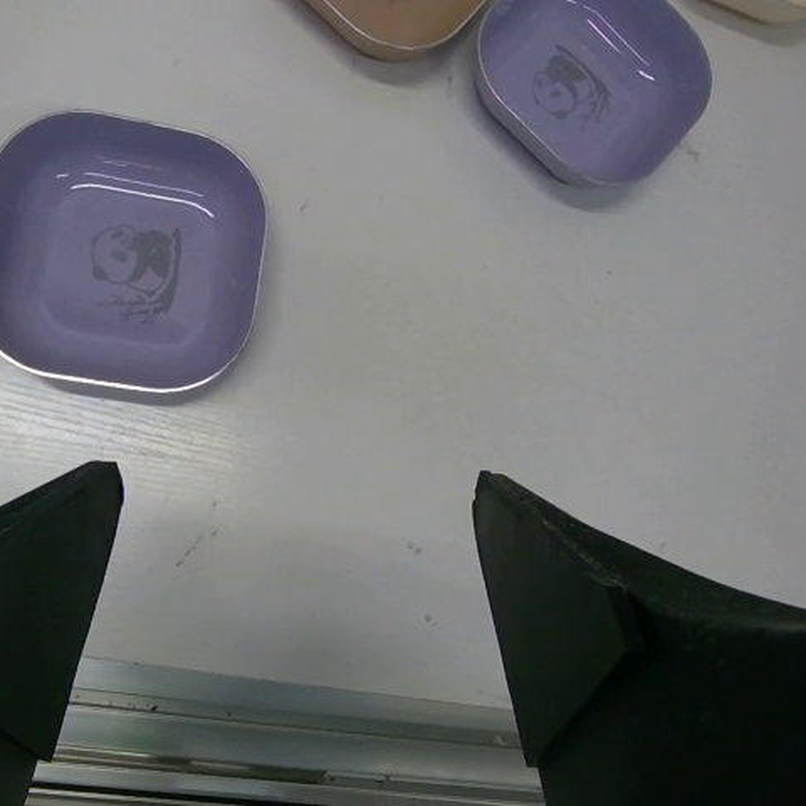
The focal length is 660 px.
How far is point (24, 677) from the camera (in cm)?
10.4
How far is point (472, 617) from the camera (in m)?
0.382
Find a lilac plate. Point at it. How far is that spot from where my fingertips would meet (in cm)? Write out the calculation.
Where the fingertips would meet: pixel (292, 483), depth ≈ 14.9 cm
Lilac plate: pixel (120, 251), depth ≈ 36.6 cm
Ahead = object depth − fingertip depth = 36.6 − 14.9 = 21.7 cm
Right of the fingertips ≈ -10.5 cm
Down from the fingertips ≈ -10.5 cm
Total distance = √(ahead² + right² + down²) = √(21.7² + (-10.5)² + (-10.5)²) = 26.3 cm
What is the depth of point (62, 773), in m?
0.342
